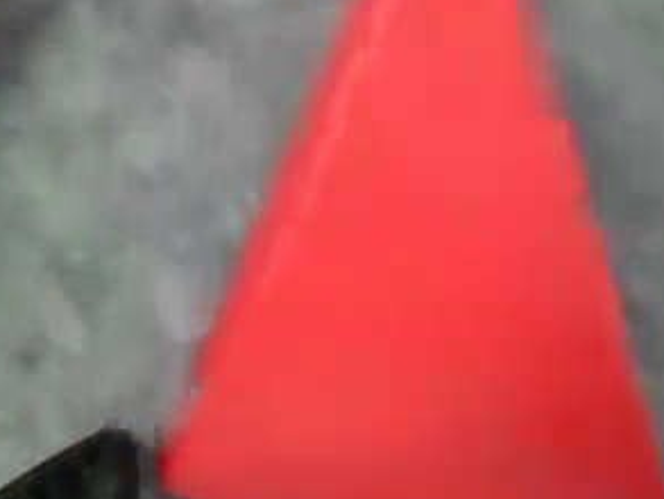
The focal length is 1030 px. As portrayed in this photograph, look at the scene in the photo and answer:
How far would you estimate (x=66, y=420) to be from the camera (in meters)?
0.124

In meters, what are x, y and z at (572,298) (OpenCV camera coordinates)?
(0.026, 0.006, 0.120)

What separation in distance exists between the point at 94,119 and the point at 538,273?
0.169ft

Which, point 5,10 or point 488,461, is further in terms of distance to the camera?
point 488,461

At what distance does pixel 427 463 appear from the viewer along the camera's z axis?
125mm

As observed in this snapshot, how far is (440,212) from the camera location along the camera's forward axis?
0.113 meters

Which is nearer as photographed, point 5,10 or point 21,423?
point 5,10

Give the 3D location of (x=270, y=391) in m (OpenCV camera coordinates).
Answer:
(-0.007, 0.016, 0.118)

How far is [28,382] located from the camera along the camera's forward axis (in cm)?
12.1

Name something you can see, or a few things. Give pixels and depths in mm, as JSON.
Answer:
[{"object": "red triangle", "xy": [440, 259], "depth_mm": 115}]

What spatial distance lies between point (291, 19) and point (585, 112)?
35mm

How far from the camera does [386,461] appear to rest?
0.124 meters

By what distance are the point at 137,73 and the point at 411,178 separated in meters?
0.031

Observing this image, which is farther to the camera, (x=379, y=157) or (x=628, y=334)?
(x=628, y=334)

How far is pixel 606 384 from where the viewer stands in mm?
125

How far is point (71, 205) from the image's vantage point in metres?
0.113

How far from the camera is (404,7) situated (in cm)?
10.4
